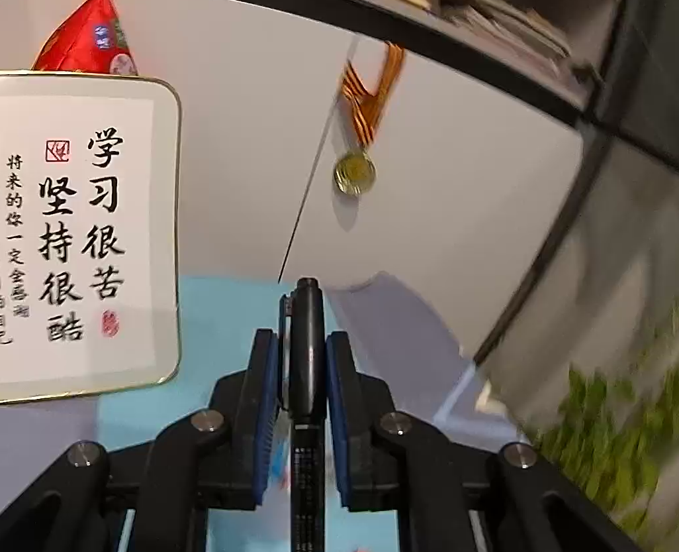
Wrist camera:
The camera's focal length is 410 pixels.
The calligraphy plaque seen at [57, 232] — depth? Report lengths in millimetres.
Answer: around 232 mm
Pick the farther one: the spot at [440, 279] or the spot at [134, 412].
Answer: the spot at [440, 279]
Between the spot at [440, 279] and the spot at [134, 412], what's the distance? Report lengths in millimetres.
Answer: around 630 mm
